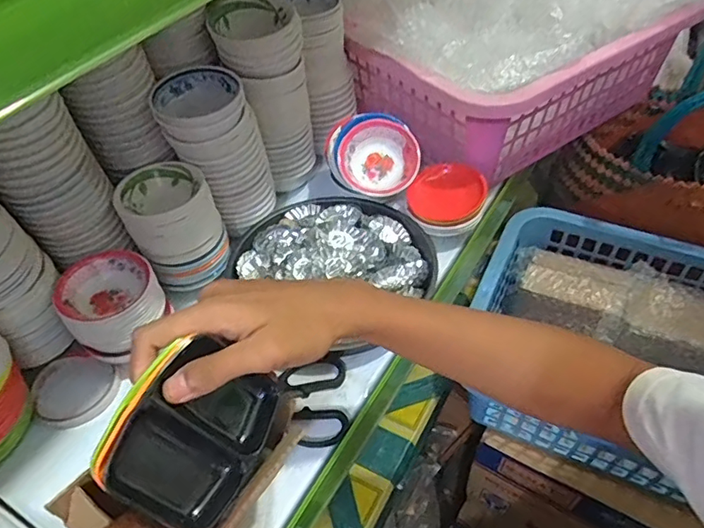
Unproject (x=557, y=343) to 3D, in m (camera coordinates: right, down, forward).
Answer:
(0.150, 0.059, 0.391)

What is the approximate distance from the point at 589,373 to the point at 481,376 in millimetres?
77

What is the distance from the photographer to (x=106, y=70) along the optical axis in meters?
0.50

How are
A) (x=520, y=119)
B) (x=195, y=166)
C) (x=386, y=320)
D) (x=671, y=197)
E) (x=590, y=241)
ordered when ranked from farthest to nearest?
(x=590, y=241) > (x=671, y=197) > (x=520, y=119) > (x=195, y=166) > (x=386, y=320)

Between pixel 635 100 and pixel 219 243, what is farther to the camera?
pixel 635 100

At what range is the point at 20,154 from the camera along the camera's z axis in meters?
0.45

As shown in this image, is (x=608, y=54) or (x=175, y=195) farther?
(x=608, y=54)

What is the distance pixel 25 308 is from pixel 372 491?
38.2 centimetres

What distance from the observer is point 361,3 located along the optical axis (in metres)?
0.67

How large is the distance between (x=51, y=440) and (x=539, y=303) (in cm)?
59.3

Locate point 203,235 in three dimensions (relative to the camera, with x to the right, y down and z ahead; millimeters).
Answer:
(-152, -28, 545)

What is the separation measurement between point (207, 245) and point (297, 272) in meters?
0.10

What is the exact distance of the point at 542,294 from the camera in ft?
2.36

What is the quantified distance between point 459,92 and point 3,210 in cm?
44.7

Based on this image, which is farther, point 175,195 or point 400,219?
point 400,219

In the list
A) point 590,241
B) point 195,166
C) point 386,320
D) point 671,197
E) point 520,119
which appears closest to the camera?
point 386,320

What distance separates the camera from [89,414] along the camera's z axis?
19.16 inches

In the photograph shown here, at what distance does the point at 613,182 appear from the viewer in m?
0.72

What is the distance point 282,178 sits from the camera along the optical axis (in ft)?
2.15

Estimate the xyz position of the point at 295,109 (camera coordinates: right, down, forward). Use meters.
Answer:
(-0.065, -0.173, 0.623)

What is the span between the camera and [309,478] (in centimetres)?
43.5

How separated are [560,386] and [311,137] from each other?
430mm

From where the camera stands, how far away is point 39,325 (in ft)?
1.58
